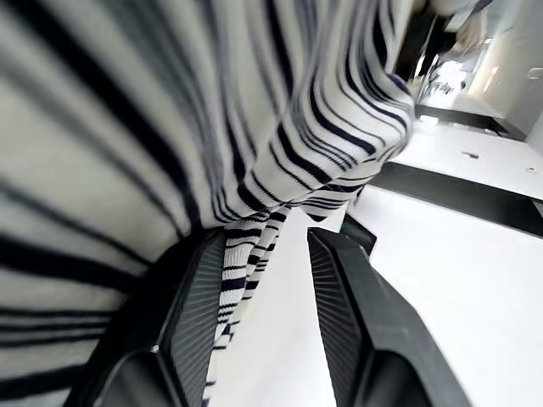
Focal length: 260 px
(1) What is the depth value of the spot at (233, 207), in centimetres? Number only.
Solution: 8.9
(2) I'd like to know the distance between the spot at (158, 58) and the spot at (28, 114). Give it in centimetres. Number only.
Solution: 2.6
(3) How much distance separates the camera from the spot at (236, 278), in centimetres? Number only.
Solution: 11.3
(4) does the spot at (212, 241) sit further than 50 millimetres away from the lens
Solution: yes
